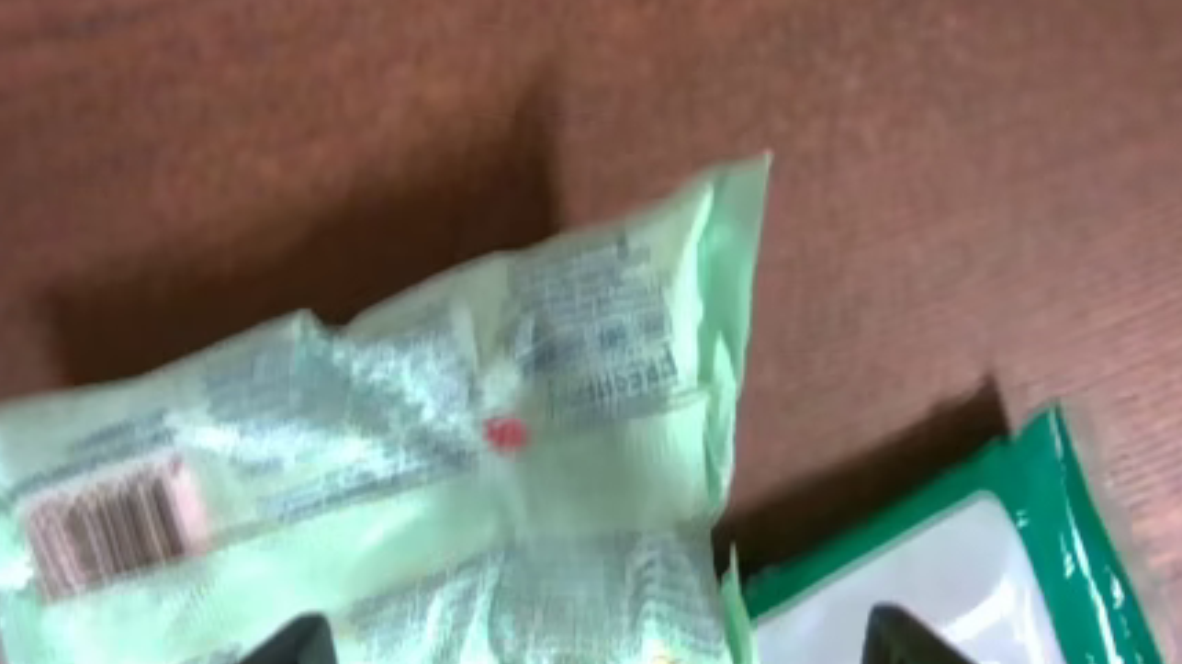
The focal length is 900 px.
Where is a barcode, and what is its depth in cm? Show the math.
Location: (103, 530)
Edges: (35, 552), (179, 512)
Apparent size = sqrt((179 - 35)**2 + (552 - 512)**2) = 149 px
Physical size ~ 2.1 cm
Depth = focal length * physical size / apparent size = 900 * 2.1 / 149 = 12.7 cm
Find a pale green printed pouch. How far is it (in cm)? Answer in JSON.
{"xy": [428, 464], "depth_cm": 11.8}
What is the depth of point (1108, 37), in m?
0.151
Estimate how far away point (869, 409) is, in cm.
15.4
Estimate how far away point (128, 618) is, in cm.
11.8
